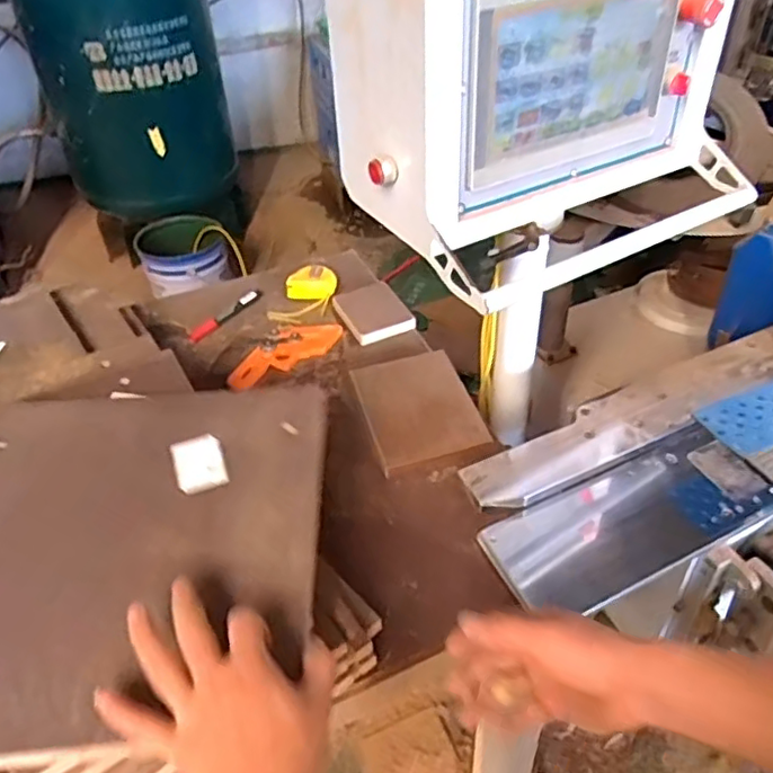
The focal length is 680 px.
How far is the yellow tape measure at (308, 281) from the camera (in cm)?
111.0
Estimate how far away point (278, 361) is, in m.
0.986
